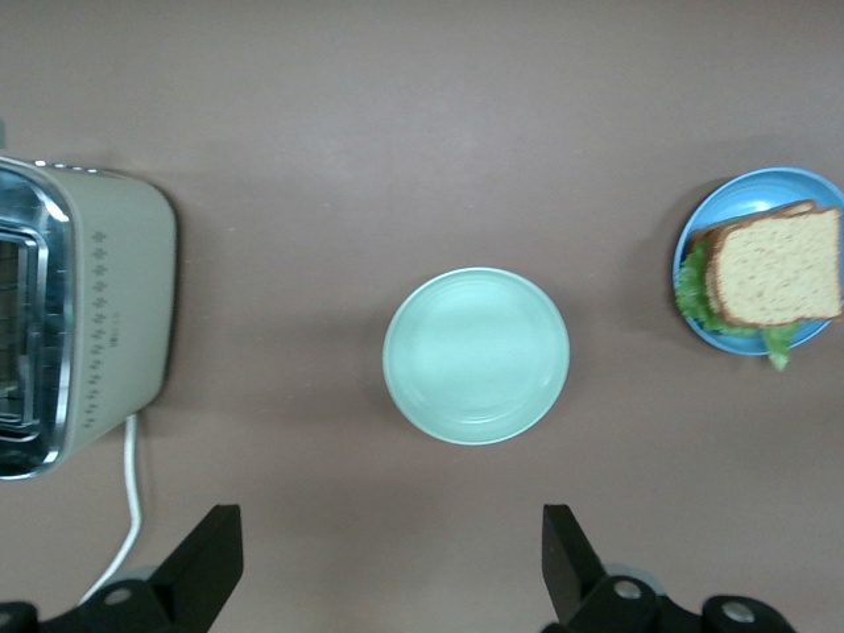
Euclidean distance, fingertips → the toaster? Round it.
35 cm
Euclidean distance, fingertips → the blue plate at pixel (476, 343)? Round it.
41 cm
